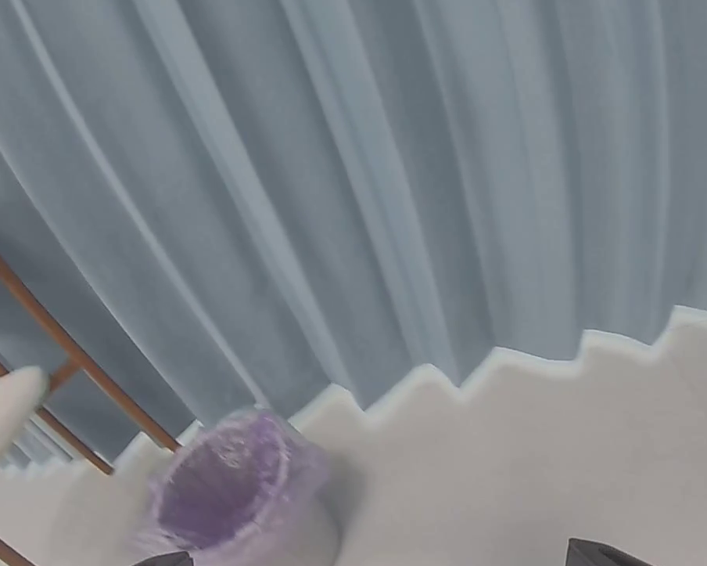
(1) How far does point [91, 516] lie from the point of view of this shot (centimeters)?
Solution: 87.2 cm
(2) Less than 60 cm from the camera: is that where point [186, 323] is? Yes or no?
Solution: no
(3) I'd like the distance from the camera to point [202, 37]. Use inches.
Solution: 19.3 in
